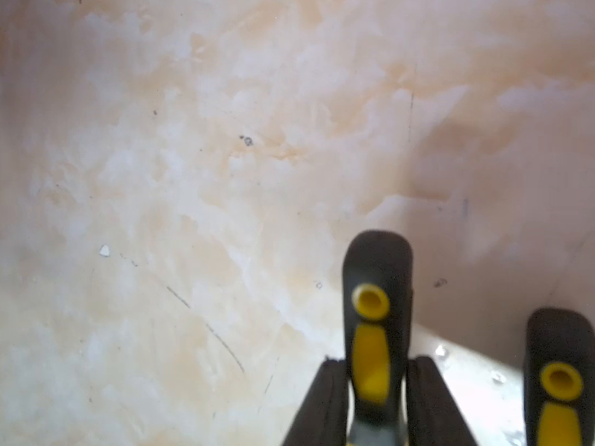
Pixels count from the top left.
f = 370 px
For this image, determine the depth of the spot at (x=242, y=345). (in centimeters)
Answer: About 15.0 centimeters.
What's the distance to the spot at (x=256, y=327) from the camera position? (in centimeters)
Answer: About 14.5 centimeters.
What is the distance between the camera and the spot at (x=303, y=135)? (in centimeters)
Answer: About 11.6 centimeters.
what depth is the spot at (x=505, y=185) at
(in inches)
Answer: About 3.3 inches.
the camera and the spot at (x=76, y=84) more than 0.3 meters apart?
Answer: Nope.
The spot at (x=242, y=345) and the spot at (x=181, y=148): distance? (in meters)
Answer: About 0.073 meters.
